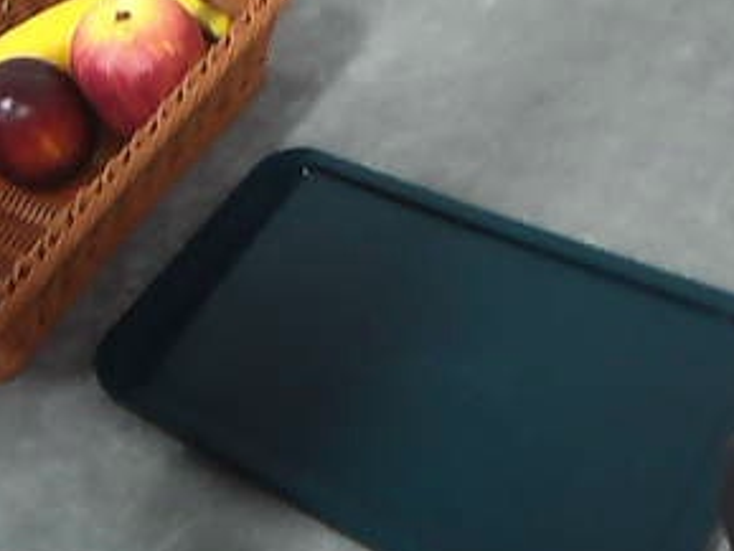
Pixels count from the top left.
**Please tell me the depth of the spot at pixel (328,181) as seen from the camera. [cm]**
57.5 cm

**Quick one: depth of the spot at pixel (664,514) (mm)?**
434 mm

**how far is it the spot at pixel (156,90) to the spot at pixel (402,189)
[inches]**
5.3 in

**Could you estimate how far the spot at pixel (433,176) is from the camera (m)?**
0.569 m

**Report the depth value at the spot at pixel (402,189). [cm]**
55.8 cm

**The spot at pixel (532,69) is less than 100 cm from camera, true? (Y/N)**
Y

